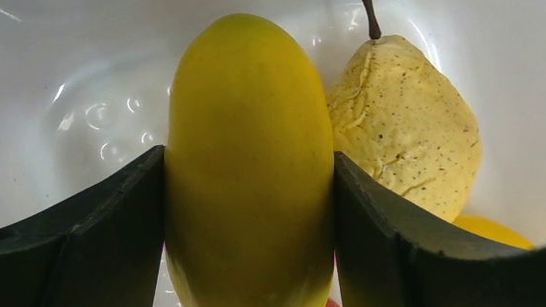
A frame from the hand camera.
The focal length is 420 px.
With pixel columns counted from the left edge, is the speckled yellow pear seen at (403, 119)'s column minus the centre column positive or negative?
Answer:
Positive
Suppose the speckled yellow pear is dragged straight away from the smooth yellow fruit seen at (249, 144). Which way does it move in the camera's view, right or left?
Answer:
Right
